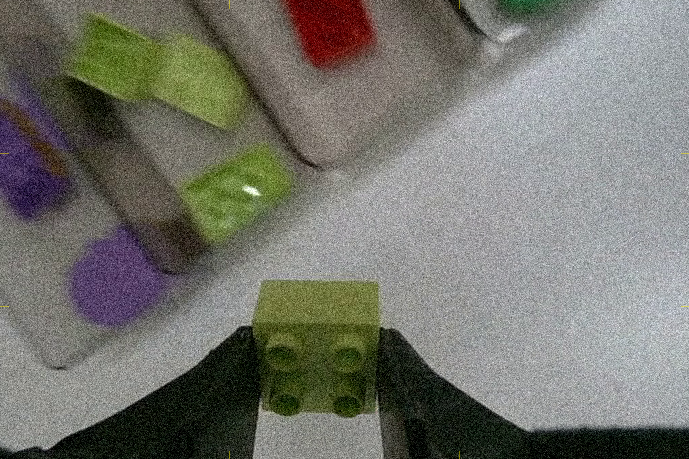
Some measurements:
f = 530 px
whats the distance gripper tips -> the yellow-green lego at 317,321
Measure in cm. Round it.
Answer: Approximately 2 cm.
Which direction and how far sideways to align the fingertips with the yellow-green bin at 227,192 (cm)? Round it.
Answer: Left 5 cm.
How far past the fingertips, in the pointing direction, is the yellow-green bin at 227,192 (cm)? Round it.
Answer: Approximately 11 cm.
